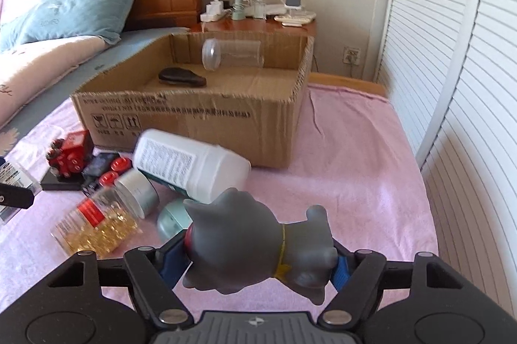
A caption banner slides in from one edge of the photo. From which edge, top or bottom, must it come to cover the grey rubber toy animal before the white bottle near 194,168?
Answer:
bottom
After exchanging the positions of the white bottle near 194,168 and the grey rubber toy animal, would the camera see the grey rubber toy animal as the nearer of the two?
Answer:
no
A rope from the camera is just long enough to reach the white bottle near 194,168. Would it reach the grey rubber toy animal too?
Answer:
yes
